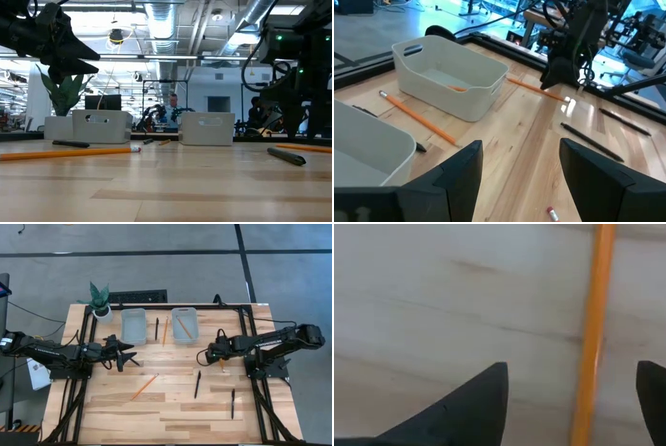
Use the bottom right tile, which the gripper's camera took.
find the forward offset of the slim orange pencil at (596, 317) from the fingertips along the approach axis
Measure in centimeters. 2.6 cm.
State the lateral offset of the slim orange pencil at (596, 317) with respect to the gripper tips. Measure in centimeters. Right by 1.2 cm.
